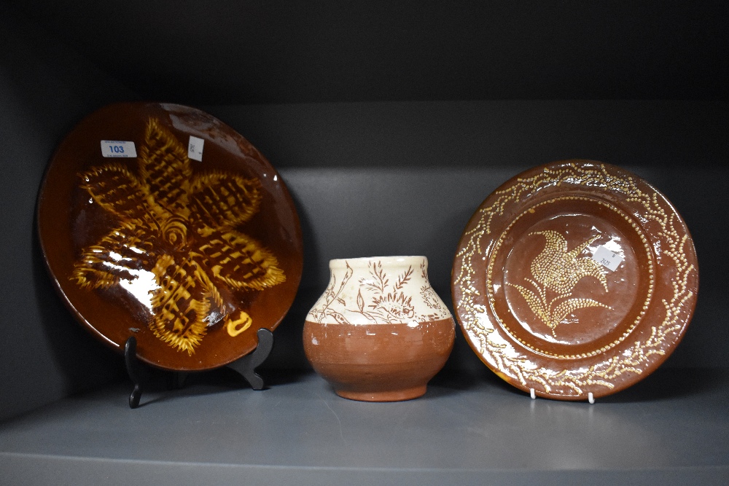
the large brown slipware plate at (169, 234), width
(in cm) -> 35.8 cm
Check whether the two tone ceramic vase measures more than 30 cm from side to side. -> no
Okay, and how long is the black metal plate stand, in cm? -> 18.3 cm
